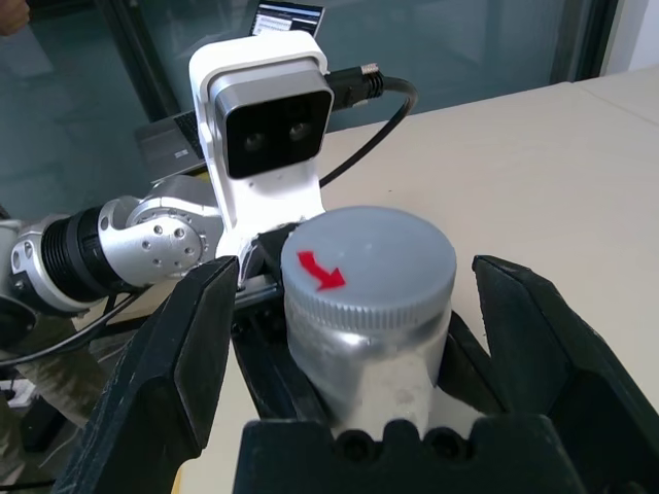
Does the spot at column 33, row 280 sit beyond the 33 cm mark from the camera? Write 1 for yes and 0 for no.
0
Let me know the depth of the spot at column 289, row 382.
13.5 cm
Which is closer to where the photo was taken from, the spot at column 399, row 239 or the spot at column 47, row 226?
the spot at column 399, row 239
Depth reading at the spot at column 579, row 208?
41.5 cm
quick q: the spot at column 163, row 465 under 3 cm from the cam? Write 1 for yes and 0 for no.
0
